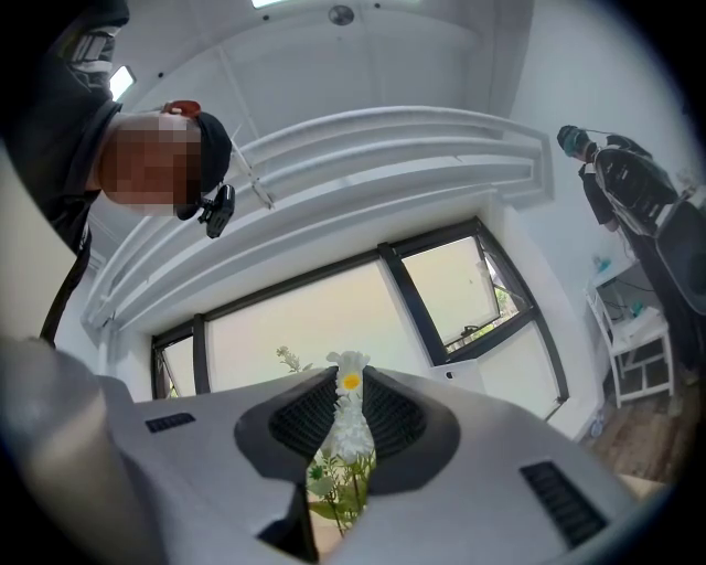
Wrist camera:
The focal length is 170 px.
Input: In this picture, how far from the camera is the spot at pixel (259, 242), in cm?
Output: Roughly 98.6 centimetres from the viewpoint.
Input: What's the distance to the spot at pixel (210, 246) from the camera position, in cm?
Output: The depth is 88.9 centimetres.
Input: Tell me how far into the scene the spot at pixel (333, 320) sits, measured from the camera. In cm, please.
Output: Maybe 108.3 centimetres.
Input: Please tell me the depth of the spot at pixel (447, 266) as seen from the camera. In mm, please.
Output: I'd estimate 1212 millimetres.
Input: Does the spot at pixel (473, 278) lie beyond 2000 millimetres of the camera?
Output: no
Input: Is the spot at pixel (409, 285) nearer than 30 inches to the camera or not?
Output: no
